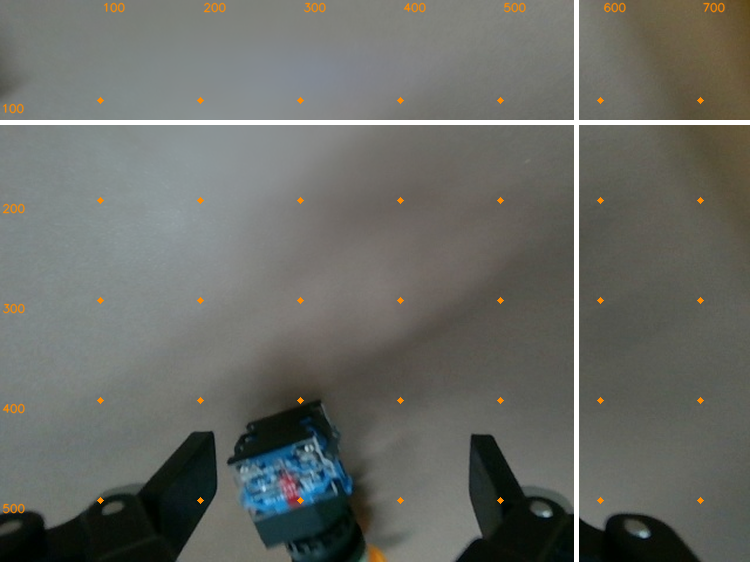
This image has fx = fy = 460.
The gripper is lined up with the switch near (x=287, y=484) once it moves 2 cm left and 1 cm down.
